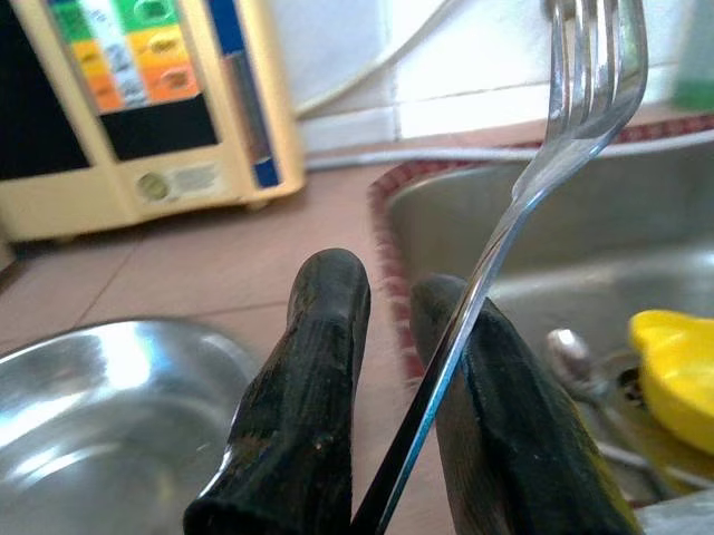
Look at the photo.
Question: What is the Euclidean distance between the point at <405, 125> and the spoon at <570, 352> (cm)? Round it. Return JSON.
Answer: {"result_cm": 27}

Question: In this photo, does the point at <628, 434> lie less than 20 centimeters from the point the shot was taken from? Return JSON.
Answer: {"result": false}

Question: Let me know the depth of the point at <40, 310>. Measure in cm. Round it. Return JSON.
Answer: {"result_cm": 27}

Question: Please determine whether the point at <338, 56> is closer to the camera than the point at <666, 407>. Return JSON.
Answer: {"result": false}

